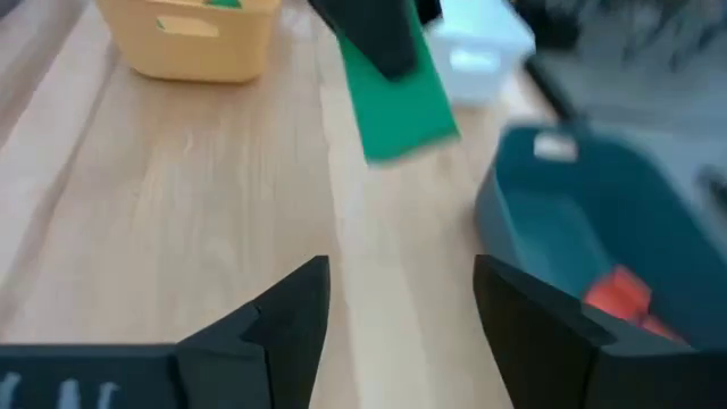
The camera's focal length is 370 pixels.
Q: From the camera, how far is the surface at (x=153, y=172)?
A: The depth is 271mm.
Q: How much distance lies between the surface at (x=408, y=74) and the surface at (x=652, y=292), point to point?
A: Somewhere around 288mm.
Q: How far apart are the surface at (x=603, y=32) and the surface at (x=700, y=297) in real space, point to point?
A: I get 3758mm.
